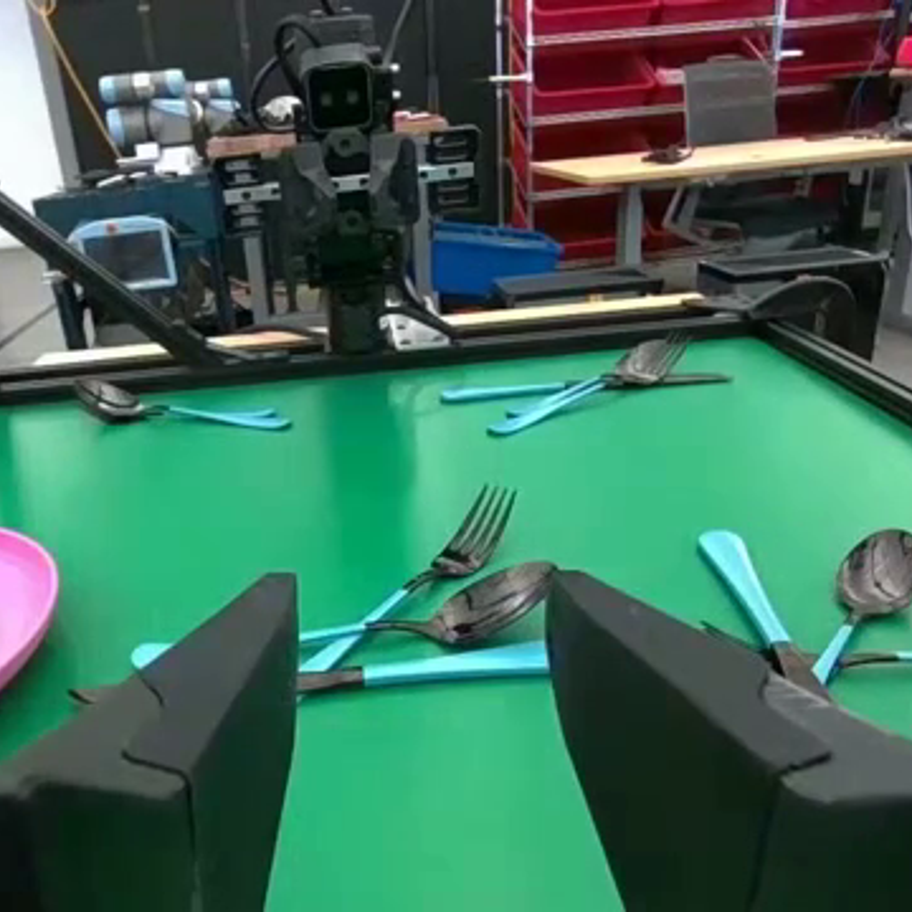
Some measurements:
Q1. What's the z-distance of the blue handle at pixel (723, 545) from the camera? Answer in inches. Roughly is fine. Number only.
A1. 17

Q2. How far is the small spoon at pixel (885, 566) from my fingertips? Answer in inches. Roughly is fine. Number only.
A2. 14

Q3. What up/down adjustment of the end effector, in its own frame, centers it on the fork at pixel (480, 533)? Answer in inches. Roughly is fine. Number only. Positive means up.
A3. -6

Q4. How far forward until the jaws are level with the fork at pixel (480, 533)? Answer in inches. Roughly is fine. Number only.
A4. 13

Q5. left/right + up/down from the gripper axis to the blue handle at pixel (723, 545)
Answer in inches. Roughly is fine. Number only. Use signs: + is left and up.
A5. -7, -5

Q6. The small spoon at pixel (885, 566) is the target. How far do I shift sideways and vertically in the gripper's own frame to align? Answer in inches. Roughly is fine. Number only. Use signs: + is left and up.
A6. -9, -5

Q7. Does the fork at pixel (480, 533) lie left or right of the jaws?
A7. right

